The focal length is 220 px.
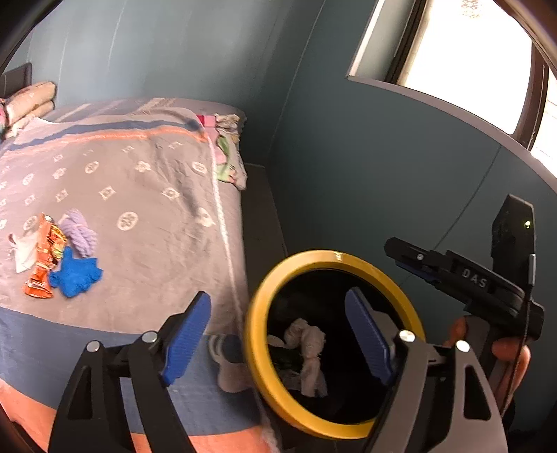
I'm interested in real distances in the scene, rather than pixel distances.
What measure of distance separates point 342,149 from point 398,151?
11.17 inches

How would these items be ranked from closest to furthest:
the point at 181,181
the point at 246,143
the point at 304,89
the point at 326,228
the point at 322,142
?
the point at 181,181
the point at 326,228
the point at 322,142
the point at 304,89
the point at 246,143

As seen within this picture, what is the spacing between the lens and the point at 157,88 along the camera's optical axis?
45.77 inches

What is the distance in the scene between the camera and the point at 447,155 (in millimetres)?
326

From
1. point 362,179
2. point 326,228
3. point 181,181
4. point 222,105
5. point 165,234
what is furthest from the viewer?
point 222,105

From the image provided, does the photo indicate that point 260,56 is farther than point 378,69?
Yes

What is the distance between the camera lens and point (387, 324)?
3.22 inches

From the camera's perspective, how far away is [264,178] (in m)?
1.62

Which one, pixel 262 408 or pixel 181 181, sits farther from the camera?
pixel 181 181

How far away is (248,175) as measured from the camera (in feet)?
5.23

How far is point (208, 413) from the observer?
0.16m

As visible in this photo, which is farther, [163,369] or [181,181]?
[181,181]

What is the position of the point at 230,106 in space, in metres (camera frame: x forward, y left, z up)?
(1.360, 0.345, 0.871)

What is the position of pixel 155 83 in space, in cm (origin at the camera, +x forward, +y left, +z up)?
(113.6, 89.5, 106.4)

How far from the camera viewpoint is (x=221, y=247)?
359mm

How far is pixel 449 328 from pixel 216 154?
0.71 metres

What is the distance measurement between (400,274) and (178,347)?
1.614ft

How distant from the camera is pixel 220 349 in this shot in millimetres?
229

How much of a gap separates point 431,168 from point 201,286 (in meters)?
0.50

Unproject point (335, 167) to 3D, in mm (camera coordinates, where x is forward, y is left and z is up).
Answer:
(758, -211, 219)

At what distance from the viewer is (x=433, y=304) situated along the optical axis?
333 mm

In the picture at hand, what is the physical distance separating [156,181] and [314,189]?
64.0 centimetres

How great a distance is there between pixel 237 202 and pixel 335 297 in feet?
1.07
